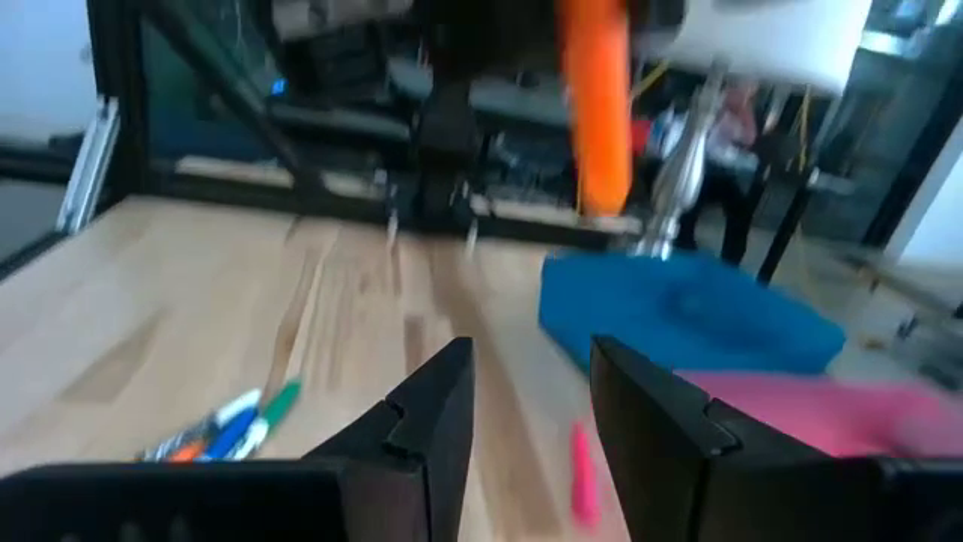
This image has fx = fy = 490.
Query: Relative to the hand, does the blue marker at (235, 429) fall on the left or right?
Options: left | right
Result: left
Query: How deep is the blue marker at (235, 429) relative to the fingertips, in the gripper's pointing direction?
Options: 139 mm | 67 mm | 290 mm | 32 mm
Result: 139 mm
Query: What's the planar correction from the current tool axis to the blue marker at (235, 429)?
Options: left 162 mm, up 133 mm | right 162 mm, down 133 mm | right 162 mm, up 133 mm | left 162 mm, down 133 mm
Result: left 162 mm, down 133 mm
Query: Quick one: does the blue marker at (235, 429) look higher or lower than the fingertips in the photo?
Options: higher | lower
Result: lower
